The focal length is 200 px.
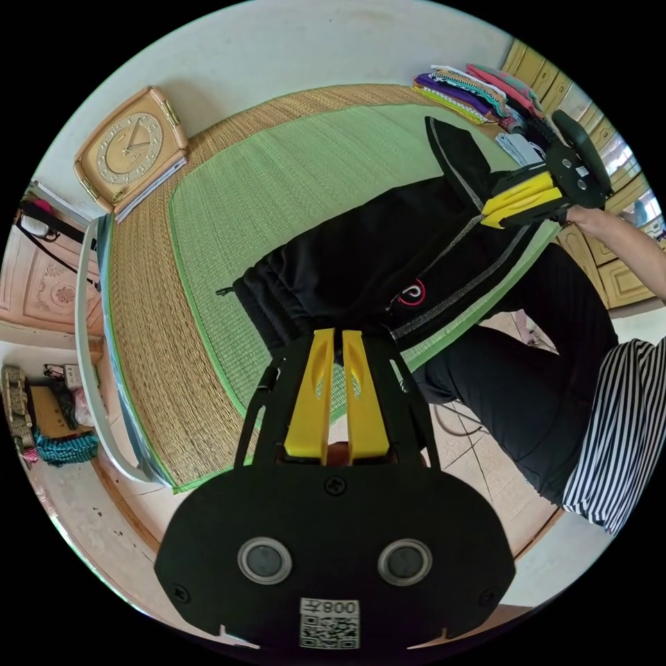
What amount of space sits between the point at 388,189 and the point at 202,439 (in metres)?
0.671

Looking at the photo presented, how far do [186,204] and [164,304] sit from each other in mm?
280

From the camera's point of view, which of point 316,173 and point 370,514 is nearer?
point 370,514

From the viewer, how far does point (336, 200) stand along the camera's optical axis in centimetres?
35.4

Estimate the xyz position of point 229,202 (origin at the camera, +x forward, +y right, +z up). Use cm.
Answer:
(34.9, -24.9, 32.0)

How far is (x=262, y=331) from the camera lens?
1.016 ft

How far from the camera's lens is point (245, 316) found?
0.332 metres

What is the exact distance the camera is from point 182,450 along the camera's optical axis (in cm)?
30.1

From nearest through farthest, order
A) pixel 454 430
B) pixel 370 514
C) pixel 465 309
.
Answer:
pixel 370 514
pixel 465 309
pixel 454 430

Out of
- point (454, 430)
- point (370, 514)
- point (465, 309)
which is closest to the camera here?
point (370, 514)

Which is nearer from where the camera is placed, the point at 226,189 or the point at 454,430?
the point at 226,189

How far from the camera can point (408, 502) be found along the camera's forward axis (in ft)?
0.137

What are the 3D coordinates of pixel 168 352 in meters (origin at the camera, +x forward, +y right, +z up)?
(0.322, -0.354, -0.025)

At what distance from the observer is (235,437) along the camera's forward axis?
1.028 ft

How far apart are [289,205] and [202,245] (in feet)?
0.687

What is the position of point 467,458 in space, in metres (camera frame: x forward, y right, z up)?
(0.891, 0.795, -0.714)

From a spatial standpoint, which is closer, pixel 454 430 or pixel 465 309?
pixel 465 309

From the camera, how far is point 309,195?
0.355 meters

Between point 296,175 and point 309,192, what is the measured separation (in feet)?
0.250

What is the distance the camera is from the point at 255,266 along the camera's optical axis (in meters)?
0.323

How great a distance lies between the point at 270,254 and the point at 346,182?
0.252 m

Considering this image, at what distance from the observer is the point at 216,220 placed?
1.132 ft

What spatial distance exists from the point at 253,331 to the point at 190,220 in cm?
35.0
